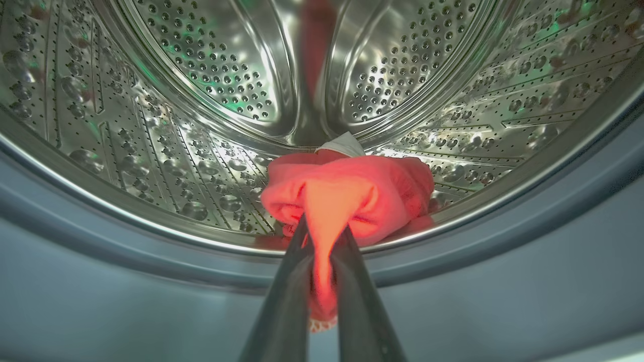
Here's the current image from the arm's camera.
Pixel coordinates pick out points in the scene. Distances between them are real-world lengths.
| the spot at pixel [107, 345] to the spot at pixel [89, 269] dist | 1.5 in |
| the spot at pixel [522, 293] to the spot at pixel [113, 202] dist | 8.8 in |
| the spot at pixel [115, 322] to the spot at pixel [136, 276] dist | 0.9 in |
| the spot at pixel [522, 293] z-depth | 4.0 in |
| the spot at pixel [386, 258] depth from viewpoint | 5.8 in |
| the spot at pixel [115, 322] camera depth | 4.3 in |
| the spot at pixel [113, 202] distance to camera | 5.7 in |
